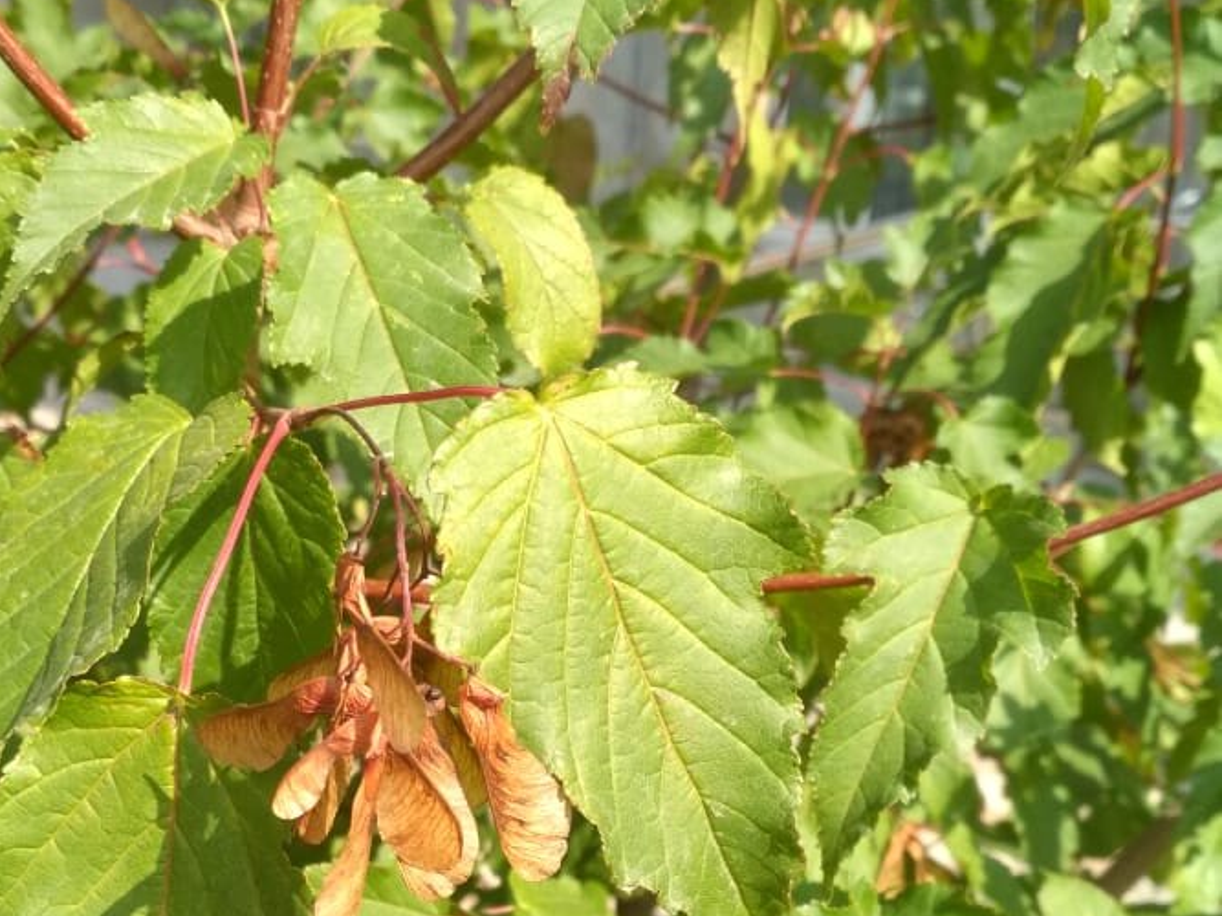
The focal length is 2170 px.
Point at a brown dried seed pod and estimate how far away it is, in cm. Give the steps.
Location: (515, 786)
Edges: (469, 678), (552, 874)
Apparent span = √((552 − 469)² + (874 − 678)²) = 213 px
True span ≈ 2.4 cm
Depth = focal length × true span / apparent span = 2170 × 2.4 / 213 = 24.5 cm
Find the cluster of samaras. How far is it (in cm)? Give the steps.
Location: (398, 759)
Edges: (279, 675), (550, 872)
Apparent span = √((550 − 279)² + (872 − 675)²) = 335 px
True span ≈ 3.8 cm
Depth = focal length × true span / apparent span = 2170 × 3.8 / 335 = 24.6 cm
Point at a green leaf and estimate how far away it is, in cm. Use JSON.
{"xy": [636, 629], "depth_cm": 24.7}
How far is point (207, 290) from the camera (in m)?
0.292
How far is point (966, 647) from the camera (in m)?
0.297
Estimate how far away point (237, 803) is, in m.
0.258
